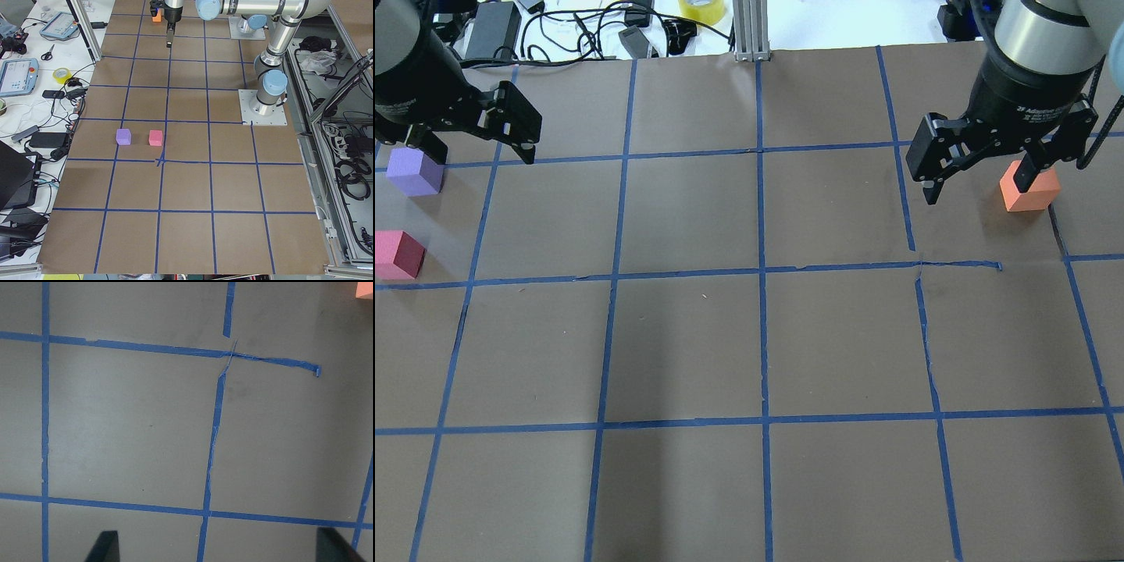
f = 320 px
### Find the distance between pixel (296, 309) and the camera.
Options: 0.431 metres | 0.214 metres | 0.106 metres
0.431 metres

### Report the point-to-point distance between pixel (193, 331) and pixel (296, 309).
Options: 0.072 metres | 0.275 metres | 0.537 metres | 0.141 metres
0.141 metres

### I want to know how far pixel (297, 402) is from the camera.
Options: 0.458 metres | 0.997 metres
0.458 metres

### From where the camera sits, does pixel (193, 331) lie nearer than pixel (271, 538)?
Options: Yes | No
Yes

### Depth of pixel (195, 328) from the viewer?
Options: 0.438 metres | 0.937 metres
0.438 metres

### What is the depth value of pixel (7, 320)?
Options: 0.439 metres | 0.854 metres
0.439 metres

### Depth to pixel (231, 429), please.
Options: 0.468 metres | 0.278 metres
0.468 metres

